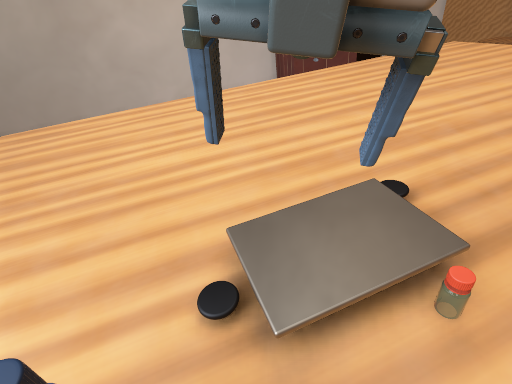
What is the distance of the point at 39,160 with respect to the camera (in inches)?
24.86

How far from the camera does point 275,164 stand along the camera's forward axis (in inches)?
19.44

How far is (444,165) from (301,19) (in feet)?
1.366

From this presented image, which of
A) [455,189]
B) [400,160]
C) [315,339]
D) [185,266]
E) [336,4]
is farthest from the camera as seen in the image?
[400,160]

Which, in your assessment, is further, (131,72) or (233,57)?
(233,57)

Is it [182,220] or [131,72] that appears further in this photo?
[131,72]

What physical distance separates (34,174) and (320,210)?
1.924ft

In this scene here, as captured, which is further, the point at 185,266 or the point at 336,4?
the point at 185,266

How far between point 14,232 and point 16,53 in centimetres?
213.8

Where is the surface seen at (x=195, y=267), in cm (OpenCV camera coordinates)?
(-6.8, 8.5, 31.5)

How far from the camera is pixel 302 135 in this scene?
585mm

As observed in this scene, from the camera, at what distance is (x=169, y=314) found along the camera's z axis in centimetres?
27.0

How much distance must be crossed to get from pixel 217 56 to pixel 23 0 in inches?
94.16

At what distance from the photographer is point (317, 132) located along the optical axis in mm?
589

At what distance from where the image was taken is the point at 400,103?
0.558 feet

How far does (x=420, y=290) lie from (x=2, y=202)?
0.642 meters

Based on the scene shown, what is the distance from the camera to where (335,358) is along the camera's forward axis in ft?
0.724

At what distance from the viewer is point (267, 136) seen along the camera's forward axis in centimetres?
60.1

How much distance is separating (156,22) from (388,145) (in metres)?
2.165

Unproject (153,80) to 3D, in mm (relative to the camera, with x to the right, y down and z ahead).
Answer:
(-816, -888, 2233)

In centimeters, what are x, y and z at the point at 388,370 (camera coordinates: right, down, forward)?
(9.9, 13.3, 21.0)

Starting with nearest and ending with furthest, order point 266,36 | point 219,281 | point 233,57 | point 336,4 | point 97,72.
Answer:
point 336,4 → point 266,36 → point 219,281 → point 97,72 → point 233,57

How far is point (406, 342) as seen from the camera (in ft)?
0.737
